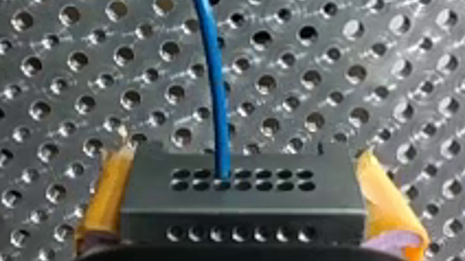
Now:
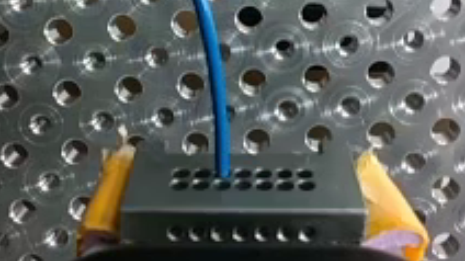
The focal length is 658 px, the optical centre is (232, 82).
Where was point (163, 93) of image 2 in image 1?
[149, 57]
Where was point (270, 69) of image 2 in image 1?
[228, 35]
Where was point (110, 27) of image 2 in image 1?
[108, 10]
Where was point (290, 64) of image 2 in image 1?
[242, 31]
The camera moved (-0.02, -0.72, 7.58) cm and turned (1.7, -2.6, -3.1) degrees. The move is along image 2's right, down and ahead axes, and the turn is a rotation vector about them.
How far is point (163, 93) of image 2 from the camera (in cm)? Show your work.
Same point in image 1: (149, 57)
Lens distortion: small
With the camera's turn undone = (149, 57) rotated by (-1.7, 2.6, 3.1) degrees = (180, 73)
Parallax in y = 73 - 93 = -20 px
Pixels from centre = 73 - 82 = -9 px
Depth = (focal length * move down - pixels from centre * move ahead) / parallax = (658 * (-0.72) - (-9) * 7.58) / (-20) = (-473.76 - (-68.22)) / (-20) = -405.54 / (-20) = 20.3 cm
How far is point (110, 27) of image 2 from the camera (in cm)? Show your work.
Same point in image 1: (108, 10)
Lens distortion: small
With the camera's turn undone = (108, 10) rotated by (-1.7, 2.6, 3.1) degrees = (142, 24)
Parallax in x = 142 - 110 = 32 px
Pixels from centre = 142 - 232 = -90 px
Depth = (focal length * move right - pixels from centre * move ahead) / parallax = (658 * (-0.02) - (-90) * 7.58) / 32 = (-13.16 - (-682.2)) / 32 = 669.04 / 32 = 20.9 cm
